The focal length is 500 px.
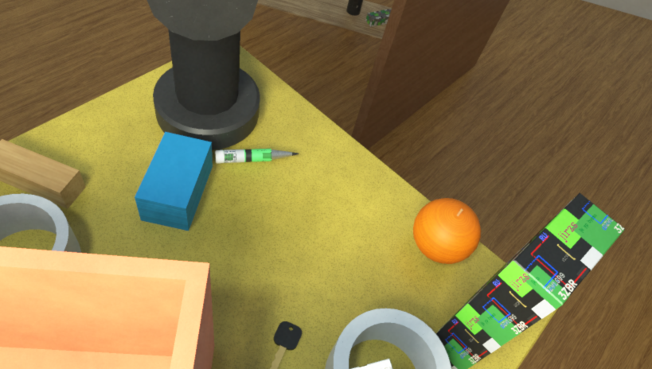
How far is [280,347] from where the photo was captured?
454mm

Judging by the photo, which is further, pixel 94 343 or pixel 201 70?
pixel 201 70

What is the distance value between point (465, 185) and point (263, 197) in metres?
1.268

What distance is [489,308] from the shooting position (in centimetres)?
38.1

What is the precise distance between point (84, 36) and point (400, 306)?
173.7 cm

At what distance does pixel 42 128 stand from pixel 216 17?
261mm

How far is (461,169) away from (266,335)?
4.549ft

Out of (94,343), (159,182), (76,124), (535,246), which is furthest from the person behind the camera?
(76,124)

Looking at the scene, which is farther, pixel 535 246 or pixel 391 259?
pixel 391 259

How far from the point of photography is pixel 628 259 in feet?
5.341

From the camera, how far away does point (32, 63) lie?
1.689 metres

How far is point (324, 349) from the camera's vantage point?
0.463 meters

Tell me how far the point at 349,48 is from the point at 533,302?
1774mm

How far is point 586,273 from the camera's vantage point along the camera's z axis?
33.9 centimetres

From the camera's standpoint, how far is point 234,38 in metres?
0.492

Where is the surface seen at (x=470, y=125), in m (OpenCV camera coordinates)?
(0.538, -0.221, 1.864)

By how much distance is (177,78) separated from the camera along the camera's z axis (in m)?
0.527

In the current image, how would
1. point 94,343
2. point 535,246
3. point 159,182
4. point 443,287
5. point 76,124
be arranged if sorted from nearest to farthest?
point 535,246 → point 94,343 → point 159,182 → point 443,287 → point 76,124

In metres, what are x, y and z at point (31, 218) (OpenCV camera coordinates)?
(-0.276, 0.032, 0.467)

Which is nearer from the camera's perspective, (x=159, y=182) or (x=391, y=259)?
(x=159, y=182)

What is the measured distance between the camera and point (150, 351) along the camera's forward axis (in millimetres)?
424

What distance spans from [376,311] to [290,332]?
8.4 centimetres

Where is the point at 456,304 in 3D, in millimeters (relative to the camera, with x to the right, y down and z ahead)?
(134, 123, 512)
